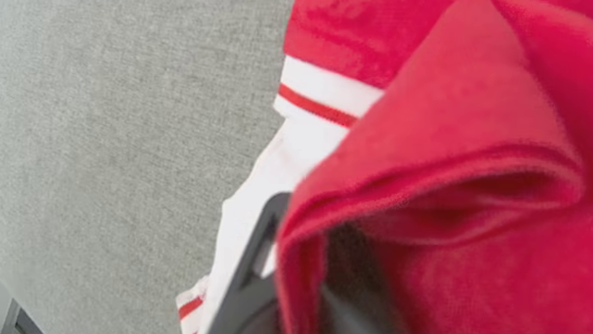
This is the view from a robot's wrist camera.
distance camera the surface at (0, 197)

34 centimetres

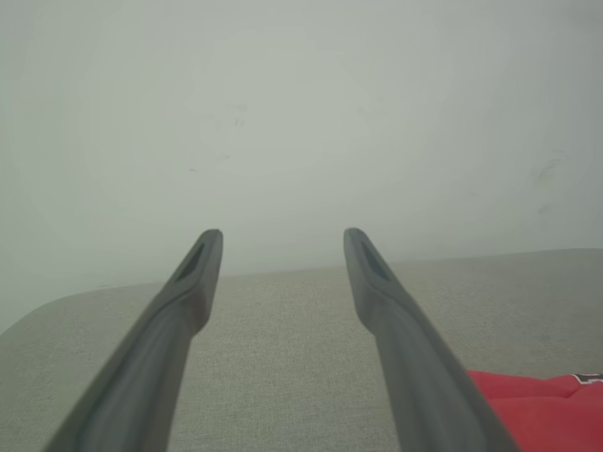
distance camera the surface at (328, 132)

65 centimetres

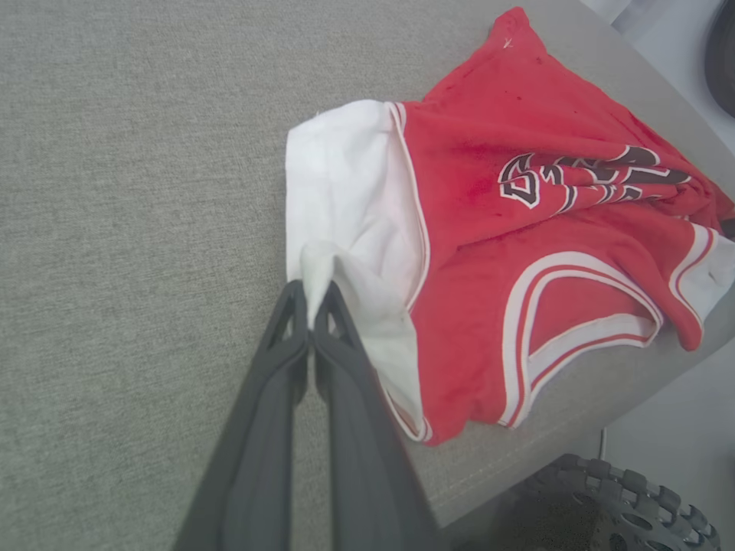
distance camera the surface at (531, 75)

33 centimetres

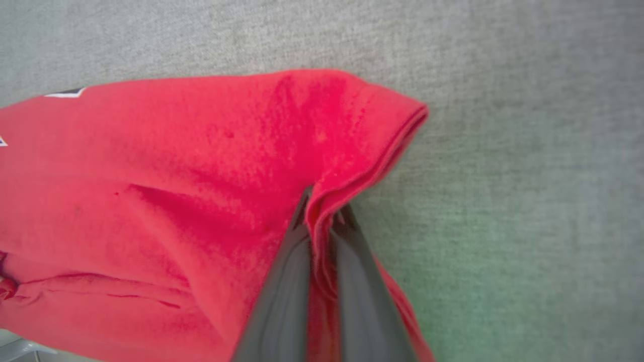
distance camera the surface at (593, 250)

7 centimetres

